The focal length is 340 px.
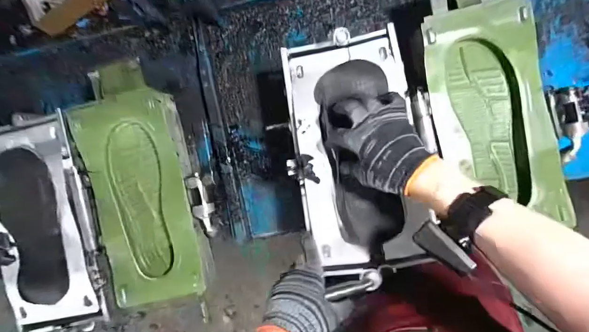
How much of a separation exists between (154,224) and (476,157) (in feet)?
1.945

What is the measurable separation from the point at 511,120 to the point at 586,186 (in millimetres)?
1192

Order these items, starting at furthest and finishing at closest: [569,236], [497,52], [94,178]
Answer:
[94,178], [497,52], [569,236]

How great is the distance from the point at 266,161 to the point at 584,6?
72.0 cm

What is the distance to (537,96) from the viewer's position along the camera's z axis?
0.535 m

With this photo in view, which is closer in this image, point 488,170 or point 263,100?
point 488,170

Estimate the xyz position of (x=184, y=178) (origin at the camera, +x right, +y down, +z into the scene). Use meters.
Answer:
(-0.199, 0.022, 0.607)

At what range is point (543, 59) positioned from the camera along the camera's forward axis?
68.9cm

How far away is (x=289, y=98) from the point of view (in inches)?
22.70

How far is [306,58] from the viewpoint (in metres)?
0.583

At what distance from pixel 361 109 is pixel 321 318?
1.002ft

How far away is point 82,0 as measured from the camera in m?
1.608

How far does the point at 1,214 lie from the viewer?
637 millimetres

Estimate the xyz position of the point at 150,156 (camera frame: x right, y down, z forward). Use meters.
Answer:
(-0.265, -0.017, 0.618)

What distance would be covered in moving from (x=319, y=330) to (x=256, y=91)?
50.3cm

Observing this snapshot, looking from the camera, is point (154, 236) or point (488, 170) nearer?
point (488, 170)

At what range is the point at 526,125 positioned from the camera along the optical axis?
534 millimetres

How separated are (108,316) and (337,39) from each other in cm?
65.8

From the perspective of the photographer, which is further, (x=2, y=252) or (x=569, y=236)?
(x=2, y=252)

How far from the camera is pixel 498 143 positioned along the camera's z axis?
56.5cm

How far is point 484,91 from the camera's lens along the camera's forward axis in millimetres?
563

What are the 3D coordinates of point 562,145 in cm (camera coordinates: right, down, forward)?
(41.6, -3.2, 52.2)

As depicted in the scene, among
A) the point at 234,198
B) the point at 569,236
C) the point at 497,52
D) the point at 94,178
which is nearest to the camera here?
the point at 569,236
